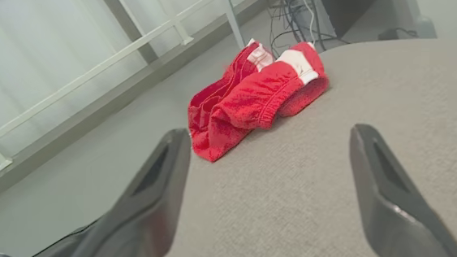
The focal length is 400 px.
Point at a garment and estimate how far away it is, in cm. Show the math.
Location: (282, 89)
Opposite edges: (242, 80), (271, 125)
Span in the image = sqrt((271 - 242)**2 + (125 - 80)**2) = 54 px
Actual span ~ 6.7 cm
Depth = focal length * actual span / span in the image = 400 * 6.7 / 54 = 49.6 cm
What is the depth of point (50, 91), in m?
2.279
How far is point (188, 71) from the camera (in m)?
2.408
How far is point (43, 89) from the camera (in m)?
2.253
